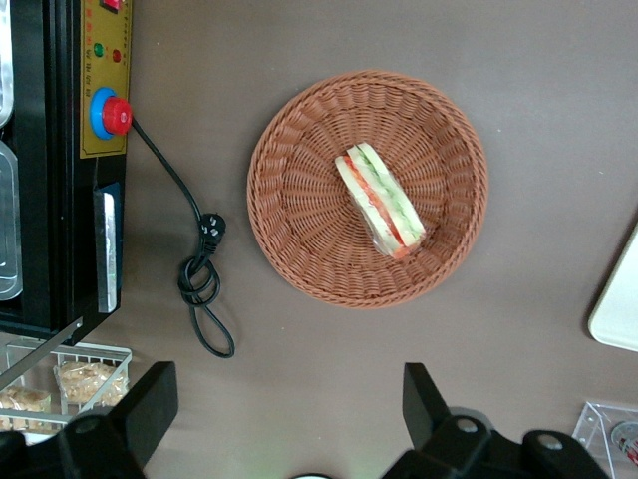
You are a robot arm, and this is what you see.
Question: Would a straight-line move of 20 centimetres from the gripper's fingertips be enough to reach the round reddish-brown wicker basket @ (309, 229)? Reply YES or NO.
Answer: NO

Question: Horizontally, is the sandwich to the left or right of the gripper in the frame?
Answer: right

